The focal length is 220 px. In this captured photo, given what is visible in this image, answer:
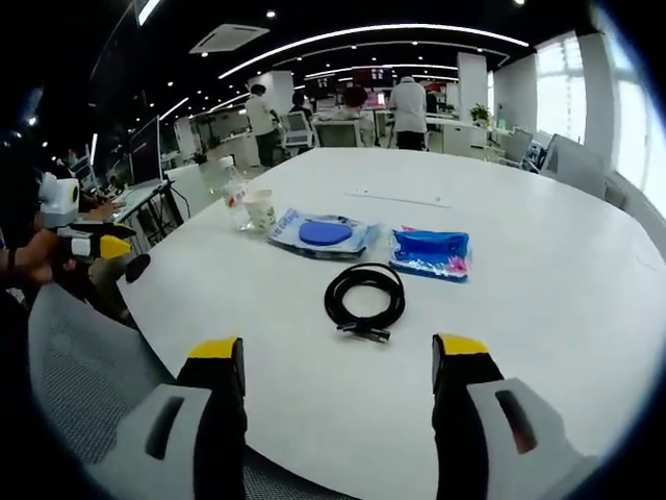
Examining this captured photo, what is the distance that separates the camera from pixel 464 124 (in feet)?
7.490

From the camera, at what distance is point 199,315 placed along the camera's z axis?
291mm

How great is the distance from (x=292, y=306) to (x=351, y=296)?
0.083 meters

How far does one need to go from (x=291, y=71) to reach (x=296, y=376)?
666.7 centimetres

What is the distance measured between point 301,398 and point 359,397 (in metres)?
0.061

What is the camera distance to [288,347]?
244 mm

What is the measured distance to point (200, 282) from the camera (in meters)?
0.354

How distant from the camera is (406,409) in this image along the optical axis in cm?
16.6

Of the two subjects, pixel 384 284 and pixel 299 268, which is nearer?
pixel 384 284

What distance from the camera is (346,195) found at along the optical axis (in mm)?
581

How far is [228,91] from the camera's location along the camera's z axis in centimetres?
446.9

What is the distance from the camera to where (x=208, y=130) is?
187.51 inches

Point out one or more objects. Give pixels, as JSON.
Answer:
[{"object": "large white table", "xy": [541, 271]}, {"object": "grey mesh chair", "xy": [78, 365]}]

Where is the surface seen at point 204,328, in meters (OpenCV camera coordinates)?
(-0.195, 0.121, 0.269)

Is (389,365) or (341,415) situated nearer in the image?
(341,415)

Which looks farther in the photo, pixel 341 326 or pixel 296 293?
pixel 296 293

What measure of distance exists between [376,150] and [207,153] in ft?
19.090

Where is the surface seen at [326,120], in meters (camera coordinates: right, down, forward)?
(-0.083, -1.061, 1.634)
